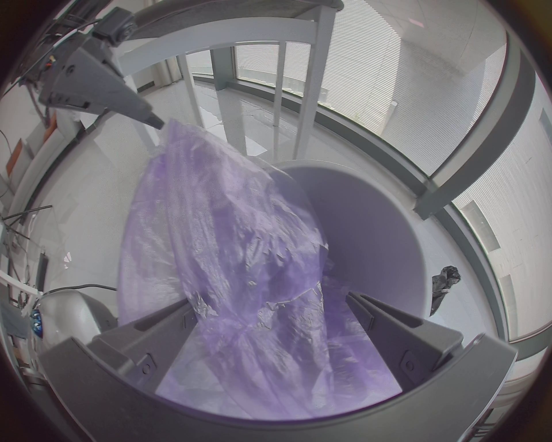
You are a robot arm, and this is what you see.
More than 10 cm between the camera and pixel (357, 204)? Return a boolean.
True

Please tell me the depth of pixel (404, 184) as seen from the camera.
About 18.1 in.

